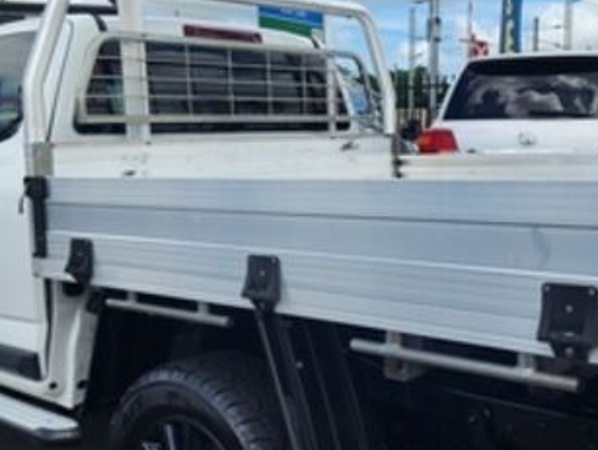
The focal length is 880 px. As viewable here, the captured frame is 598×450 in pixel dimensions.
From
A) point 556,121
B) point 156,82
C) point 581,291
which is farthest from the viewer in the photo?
point 556,121

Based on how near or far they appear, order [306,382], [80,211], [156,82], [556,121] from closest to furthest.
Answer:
1. [306,382]
2. [80,211]
3. [156,82]
4. [556,121]

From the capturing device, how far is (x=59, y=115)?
325 cm

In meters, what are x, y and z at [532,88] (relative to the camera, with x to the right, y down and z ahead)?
(1.58, -0.92, 5.88)

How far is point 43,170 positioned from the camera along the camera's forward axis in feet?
9.86

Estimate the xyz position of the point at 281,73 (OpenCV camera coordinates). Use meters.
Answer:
(-0.08, -0.74, 4.32)

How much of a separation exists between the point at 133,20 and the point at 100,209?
109 cm

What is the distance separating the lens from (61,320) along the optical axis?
310cm

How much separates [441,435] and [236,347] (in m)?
0.69

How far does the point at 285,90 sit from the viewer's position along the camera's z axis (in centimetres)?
434

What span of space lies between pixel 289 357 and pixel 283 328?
0.08m

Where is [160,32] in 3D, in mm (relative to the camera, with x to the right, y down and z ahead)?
(-575, -806, 3712)

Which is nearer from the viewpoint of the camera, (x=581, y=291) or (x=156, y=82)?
(x=581, y=291)

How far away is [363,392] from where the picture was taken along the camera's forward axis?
250 centimetres

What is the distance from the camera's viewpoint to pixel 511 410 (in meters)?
2.19

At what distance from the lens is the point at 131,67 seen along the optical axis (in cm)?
351

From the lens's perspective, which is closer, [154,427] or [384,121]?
[154,427]

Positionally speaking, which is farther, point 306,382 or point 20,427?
point 20,427

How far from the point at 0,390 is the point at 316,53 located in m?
2.16

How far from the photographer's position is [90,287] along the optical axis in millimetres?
2922

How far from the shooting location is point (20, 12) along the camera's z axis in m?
4.45

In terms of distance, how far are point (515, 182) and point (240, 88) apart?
8.26 feet

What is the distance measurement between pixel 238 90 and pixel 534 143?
7.67 feet
